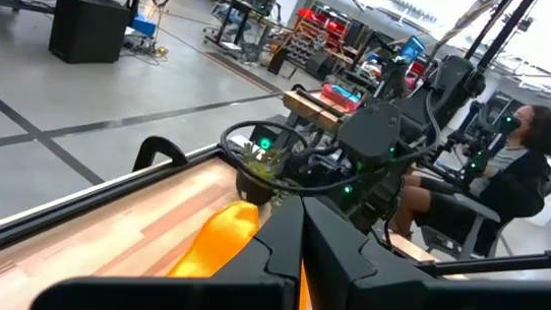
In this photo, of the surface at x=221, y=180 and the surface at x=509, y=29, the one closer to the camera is the surface at x=221, y=180.
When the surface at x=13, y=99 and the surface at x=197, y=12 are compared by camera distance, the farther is the surface at x=197, y=12.
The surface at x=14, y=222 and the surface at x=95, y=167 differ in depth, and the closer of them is the surface at x=14, y=222.
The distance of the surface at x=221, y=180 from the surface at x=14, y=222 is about 0.37 m.
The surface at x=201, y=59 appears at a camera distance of 5.03 m.
